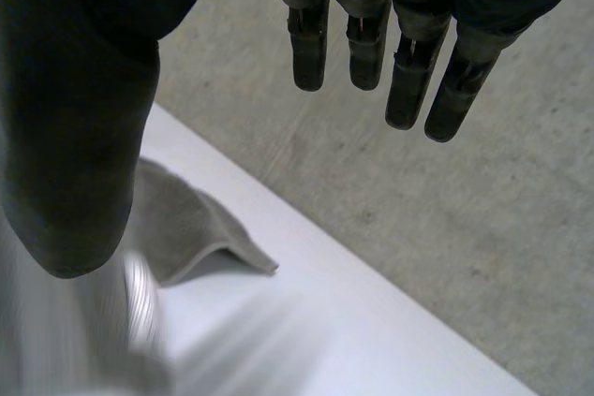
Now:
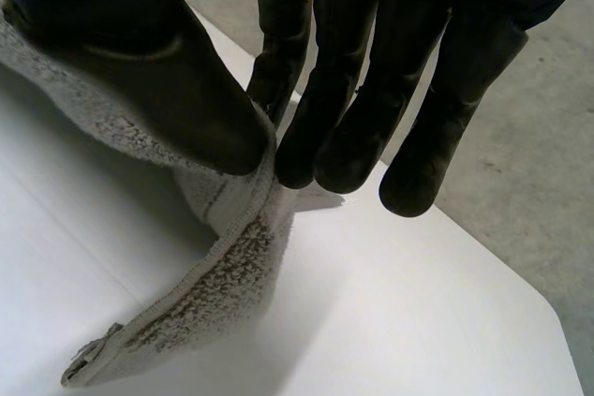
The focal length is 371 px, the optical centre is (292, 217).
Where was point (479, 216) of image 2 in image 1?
[471, 321]
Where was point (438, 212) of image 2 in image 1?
[432, 319]
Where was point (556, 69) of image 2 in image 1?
[527, 186]
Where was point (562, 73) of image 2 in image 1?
[533, 190]
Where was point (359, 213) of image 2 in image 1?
[354, 340]
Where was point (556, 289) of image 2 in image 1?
[559, 395]
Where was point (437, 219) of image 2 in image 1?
[431, 328]
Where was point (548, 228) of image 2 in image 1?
[541, 333]
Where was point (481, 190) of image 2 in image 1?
[470, 296]
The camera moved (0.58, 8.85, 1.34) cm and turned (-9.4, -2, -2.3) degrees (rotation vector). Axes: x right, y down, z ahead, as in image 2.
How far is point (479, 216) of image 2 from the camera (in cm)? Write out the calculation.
Same point in image 1: (471, 321)
Lens distortion: small
Corrected for the turn = (471, 321) rotated by (9.4, 2, 2.3) degrees = (478, 266)
Shift in y = 266 - 216 = 50 px
Pixels from centre = 266 - 217 = 49 px
Depth = (focal length × move down - pixels from centre × move ahead) / shift = (371 × 8.85 - 49 × 1.34) / 50 = (3283.35 - 65.66) / 50 = 3217.69 / 50 = 64.4 cm
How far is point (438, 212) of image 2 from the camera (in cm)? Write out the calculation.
Same point in image 1: (432, 319)
Lens distortion: small
Corrected for the turn = (432, 319) rotated by (9.4, 2, 2.3) degrees = (439, 262)
Shift in y = 262 - 212 = 50 px
Pixels from centre = 262 - 217 = 45 px
Depth = (focal length × move down - pixels from centre × move ahead) / shift = (371 × 8.85 - 45 × 1.34) / 50 = (3283.35 - 60.3) / 50 = 3223.05 / 50 = 64.5 cm
